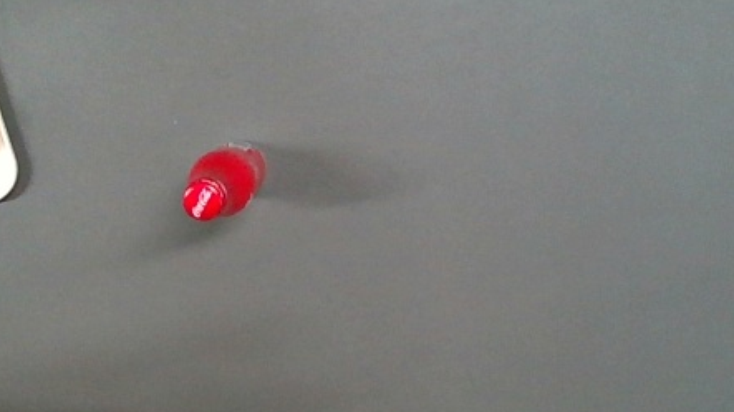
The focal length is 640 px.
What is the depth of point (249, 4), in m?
0.555
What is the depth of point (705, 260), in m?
0.627
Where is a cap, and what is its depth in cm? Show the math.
Pixel: (204, 196)
Opposite edges: (186, 189), (223, 208)
Size in pixels = √((223 − 186)² + (208 − 189)²) = 42 px
Real size ≈ 2.8 cm
Depth = focal length × real size / size in pixels = 640 × 2.8 / 42 = 42.7 cm
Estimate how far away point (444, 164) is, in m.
0.598
